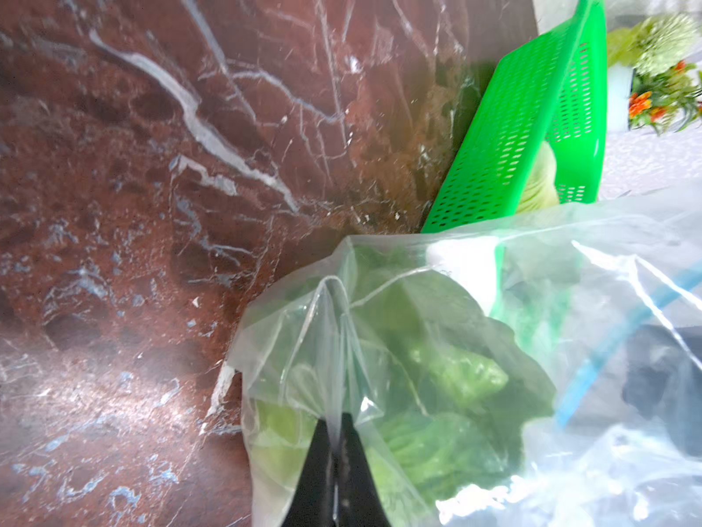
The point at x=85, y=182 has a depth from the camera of 12.7 centimetres.
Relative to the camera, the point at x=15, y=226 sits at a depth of 11.4 centimetres.
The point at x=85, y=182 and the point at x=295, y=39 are 14.6 centimetres apart.
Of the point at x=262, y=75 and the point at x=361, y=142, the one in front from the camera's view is the point at x=262, y=75.
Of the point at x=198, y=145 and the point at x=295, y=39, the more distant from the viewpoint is the point at x=295, y=39.
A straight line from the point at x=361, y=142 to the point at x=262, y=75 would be 9.1 centimetres long.
